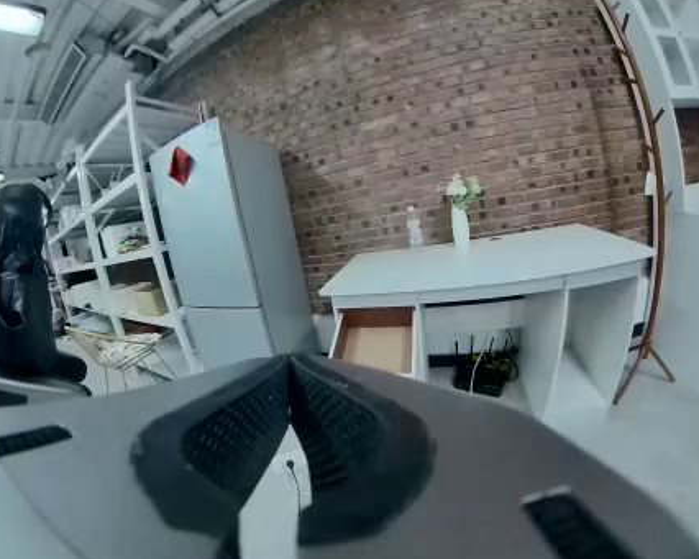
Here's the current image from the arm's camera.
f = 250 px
Prompt: Point to the drawer, then give the depth in cm. Answer none if you can't see it.
Response: (379, 341), 99.7 cm

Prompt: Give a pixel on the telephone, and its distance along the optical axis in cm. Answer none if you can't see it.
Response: none

Prompt: Please tell me the depth of the spot at pixel (468, 364) as seen from the camera.
Response: 141.3 cm

